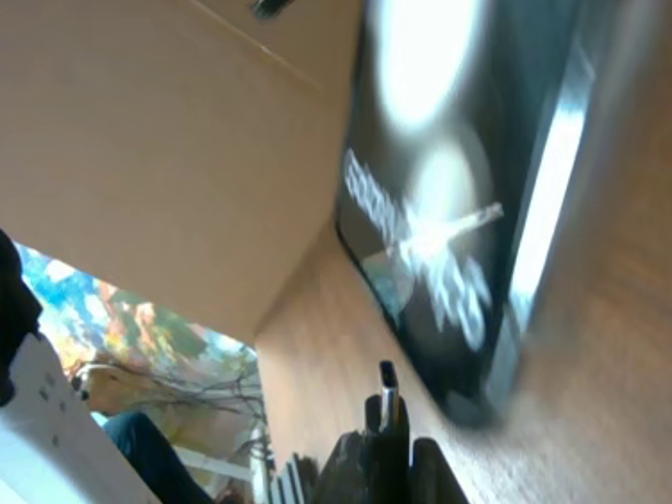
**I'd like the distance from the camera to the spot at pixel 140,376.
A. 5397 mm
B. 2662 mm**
B

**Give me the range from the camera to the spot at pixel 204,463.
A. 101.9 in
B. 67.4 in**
A

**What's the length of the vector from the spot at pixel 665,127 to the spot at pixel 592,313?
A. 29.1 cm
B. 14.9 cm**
B

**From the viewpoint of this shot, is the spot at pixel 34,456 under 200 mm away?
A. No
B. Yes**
A

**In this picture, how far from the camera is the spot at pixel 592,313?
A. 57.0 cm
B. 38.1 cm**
B

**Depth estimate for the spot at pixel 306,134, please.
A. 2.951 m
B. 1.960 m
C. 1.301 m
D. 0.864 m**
D

